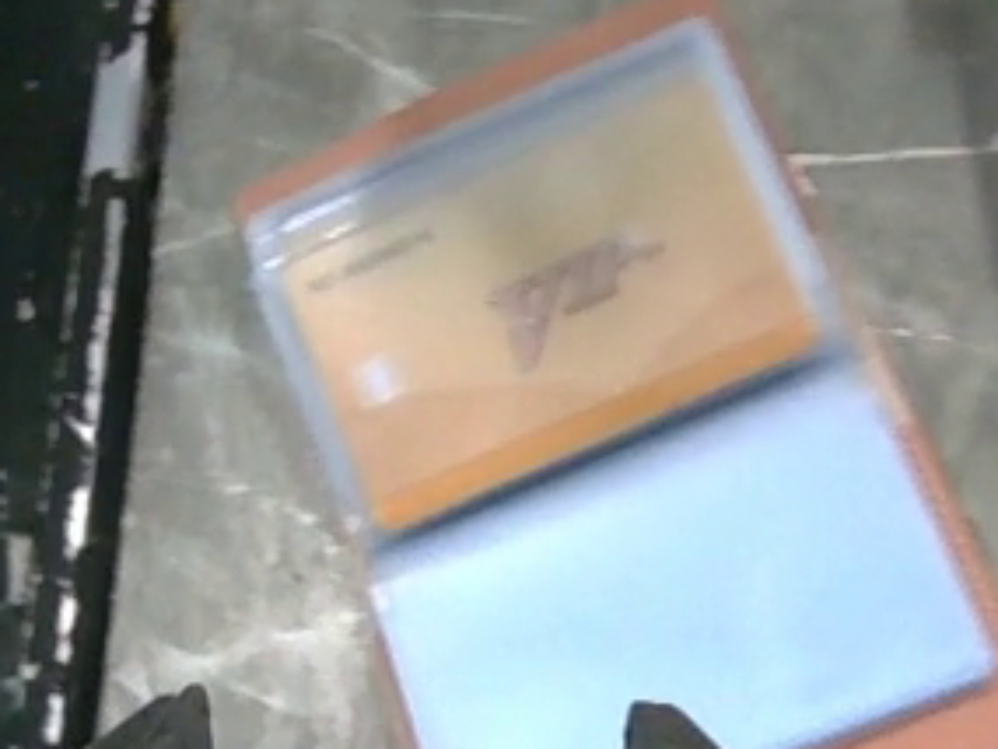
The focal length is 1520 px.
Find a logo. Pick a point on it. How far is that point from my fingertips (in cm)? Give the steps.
Where the fingertips would meet: pixel (409, 740), depth ≈ 14.9 cm
Logo: pixel (569, 285), depth ≈ 27.3 cm
Forward = object depth − fingertip depth = 27.3 − 14.9 = 12.4 cm
Right of the fingertips ≈ 2.4 cm
Down from the fingertips ≈ -6.6 cm
Distance = √(forward² + right² + down²) = √(12.4² + 2.4² + (-6.6)²) = 14.3 cm
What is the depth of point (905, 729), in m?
0.249
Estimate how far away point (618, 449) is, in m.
0.271
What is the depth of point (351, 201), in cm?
28.6
